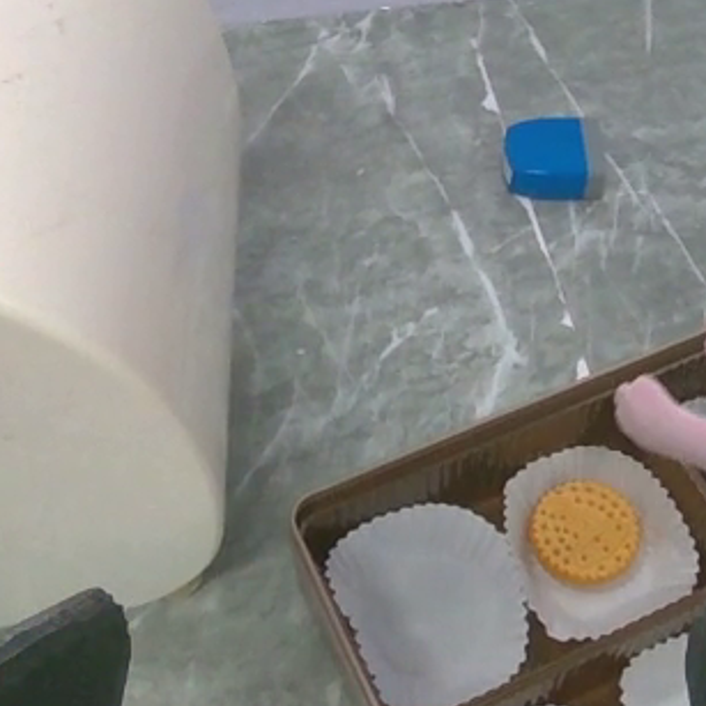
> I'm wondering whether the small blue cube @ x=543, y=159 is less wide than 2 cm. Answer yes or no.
no
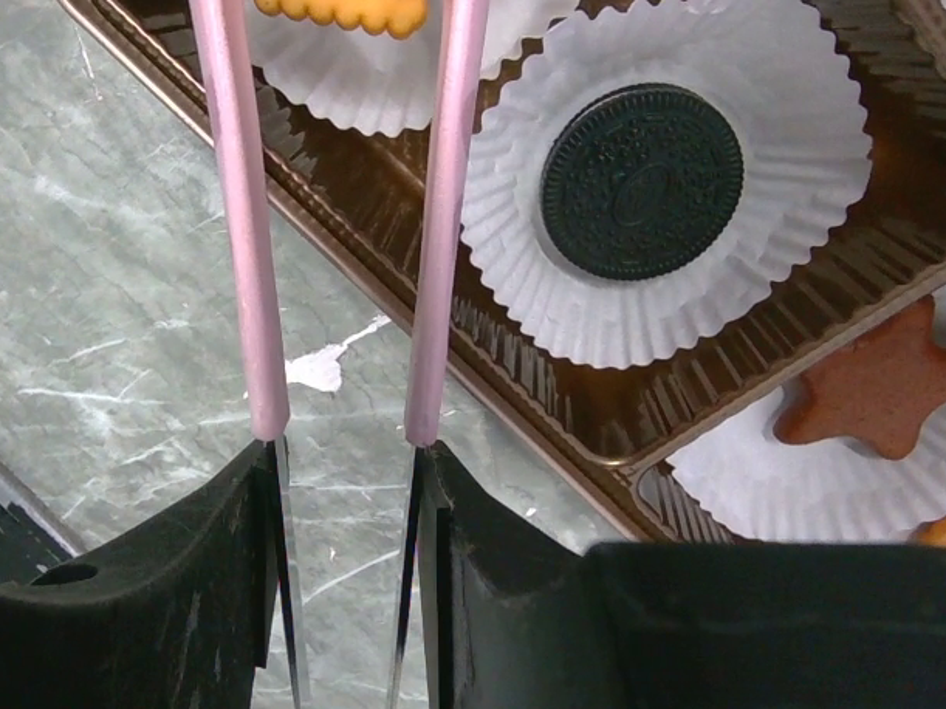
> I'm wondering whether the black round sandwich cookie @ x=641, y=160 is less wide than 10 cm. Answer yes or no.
yes
